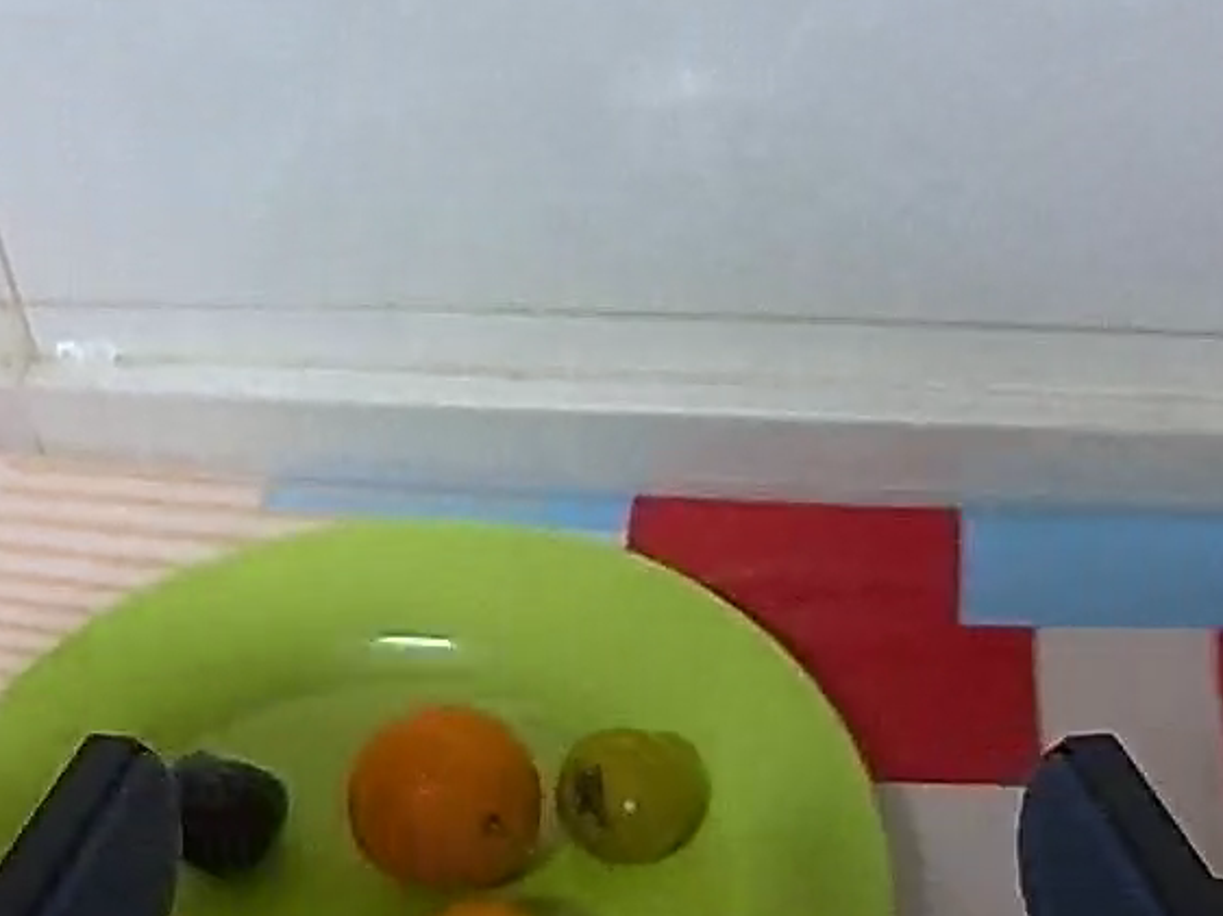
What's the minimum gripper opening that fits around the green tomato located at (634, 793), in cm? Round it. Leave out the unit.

3

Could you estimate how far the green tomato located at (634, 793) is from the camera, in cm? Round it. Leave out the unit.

26

